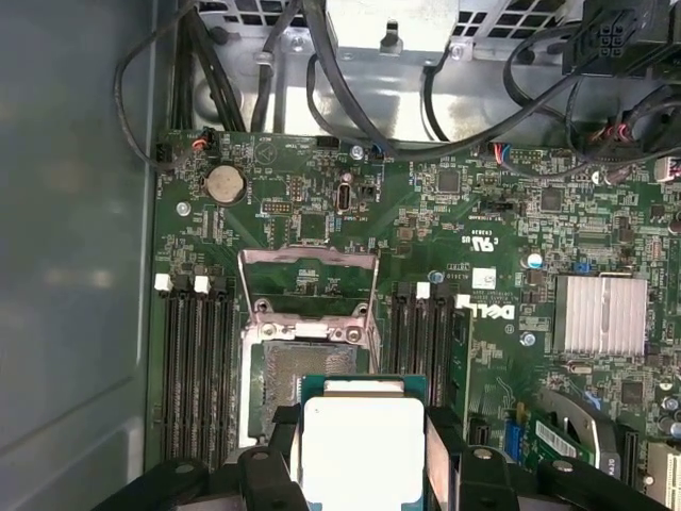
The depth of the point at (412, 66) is 250 millimetres.
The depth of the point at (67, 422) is 171 millimetres.
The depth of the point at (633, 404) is 237 millimetres.
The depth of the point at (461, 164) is 237 millimetres.
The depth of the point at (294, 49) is 248 millimetres.
